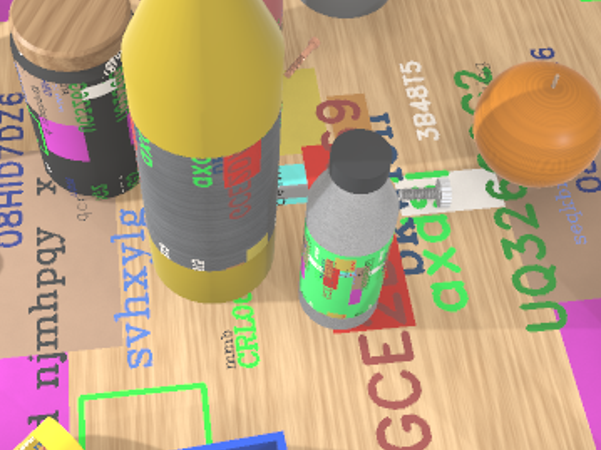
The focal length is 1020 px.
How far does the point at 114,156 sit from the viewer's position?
0.60 metres

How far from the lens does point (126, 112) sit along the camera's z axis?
580 mm

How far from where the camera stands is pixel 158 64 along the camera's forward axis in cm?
44.1

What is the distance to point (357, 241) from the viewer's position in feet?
1.70

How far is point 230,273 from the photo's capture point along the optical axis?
58.0 cm

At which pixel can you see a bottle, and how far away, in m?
(203, 79), 0.440 m

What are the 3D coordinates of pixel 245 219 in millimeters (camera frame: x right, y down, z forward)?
(-29, -3, 538)

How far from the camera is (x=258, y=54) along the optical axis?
1.470 ft

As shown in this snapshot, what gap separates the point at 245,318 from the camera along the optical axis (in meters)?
0.60

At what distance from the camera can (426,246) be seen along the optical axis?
2.085 feet

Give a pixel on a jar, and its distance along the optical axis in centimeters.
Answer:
[76,79], 53.8 centimeters
